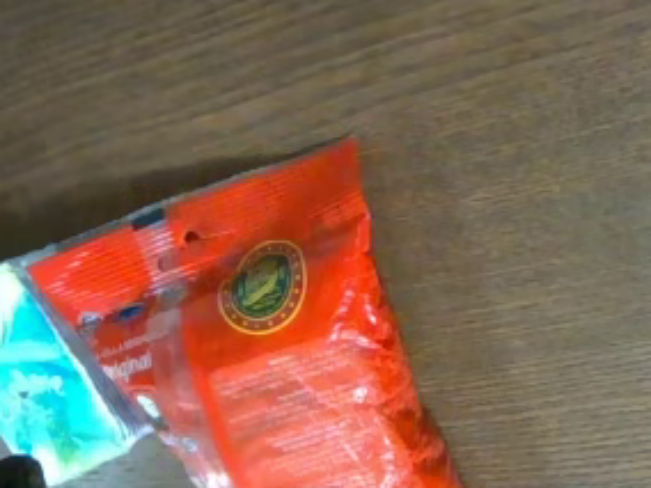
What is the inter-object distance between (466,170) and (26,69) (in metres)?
0.151

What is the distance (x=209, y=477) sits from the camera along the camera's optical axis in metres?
0.226

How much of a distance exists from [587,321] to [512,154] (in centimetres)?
5.3

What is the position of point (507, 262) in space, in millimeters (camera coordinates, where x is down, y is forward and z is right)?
(5, 213, 54)

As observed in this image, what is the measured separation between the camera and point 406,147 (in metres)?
0.214

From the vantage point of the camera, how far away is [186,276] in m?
0.231

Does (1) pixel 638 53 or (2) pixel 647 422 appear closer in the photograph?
(1) pixel 638 53

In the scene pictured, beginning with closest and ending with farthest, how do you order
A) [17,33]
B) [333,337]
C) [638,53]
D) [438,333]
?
[638,53] → [333,337] → [438,333] → [17,33]

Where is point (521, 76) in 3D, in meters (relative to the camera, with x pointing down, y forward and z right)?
(-0.045, 0.196, 0.053)

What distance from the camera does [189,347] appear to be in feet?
0.724

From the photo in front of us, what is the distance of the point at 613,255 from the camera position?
0.658 ft

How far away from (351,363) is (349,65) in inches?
3.33

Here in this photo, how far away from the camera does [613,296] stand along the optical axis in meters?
0.204

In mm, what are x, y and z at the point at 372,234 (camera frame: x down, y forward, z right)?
(-3, 227, 15)

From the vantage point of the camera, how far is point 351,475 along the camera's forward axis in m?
0.212

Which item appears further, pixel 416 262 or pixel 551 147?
pixel 416 262

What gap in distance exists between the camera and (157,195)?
25.2cm

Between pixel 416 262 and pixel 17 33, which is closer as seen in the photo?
pixel 416 262

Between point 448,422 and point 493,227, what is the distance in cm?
6.7

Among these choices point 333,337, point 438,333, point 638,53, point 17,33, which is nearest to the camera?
point 638,53

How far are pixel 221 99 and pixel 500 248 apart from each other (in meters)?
0.097

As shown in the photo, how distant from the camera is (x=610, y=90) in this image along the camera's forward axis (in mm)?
188
